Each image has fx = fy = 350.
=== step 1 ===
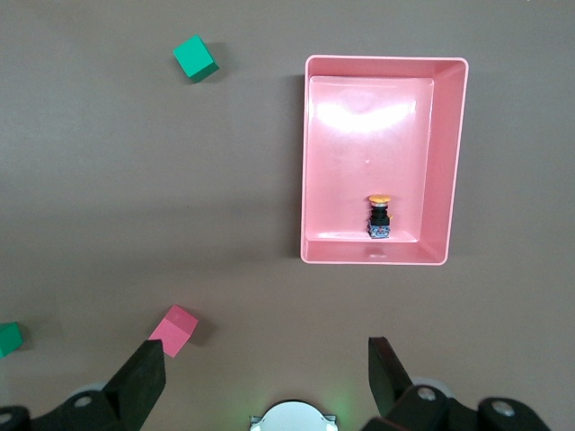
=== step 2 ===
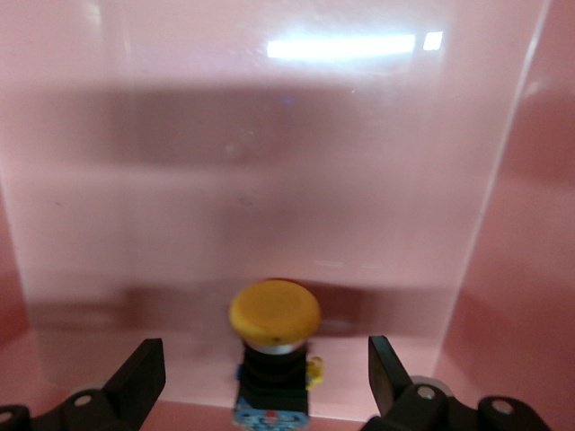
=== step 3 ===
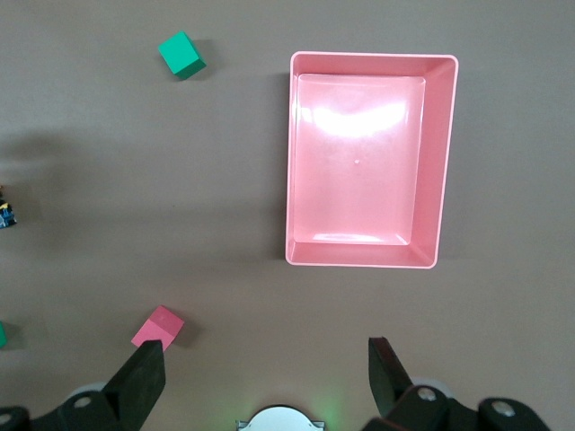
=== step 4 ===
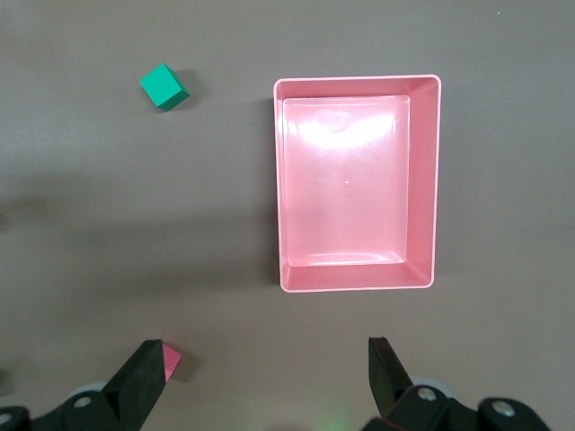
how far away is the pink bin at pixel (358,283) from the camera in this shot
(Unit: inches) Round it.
22

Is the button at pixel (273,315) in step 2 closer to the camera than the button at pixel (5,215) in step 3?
yes

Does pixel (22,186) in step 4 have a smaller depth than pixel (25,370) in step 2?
no

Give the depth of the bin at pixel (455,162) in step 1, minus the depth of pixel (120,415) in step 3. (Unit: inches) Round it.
17

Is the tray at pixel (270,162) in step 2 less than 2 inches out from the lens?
no

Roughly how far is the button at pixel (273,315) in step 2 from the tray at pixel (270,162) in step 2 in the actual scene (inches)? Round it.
3

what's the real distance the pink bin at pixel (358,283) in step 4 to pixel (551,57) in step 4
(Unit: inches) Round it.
20

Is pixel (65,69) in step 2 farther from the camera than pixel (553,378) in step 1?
no

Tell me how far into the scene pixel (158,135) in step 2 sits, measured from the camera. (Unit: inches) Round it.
6

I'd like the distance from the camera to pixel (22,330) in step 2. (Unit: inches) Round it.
7

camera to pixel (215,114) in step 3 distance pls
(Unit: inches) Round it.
24

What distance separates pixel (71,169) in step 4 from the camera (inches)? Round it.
24

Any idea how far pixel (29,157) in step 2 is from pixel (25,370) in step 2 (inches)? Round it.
5

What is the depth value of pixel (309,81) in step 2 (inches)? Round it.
5

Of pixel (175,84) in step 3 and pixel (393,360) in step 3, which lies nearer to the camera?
pixel (393,360) in step 3

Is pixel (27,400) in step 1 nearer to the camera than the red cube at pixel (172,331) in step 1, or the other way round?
red cube at pixel (172,331) in step 1

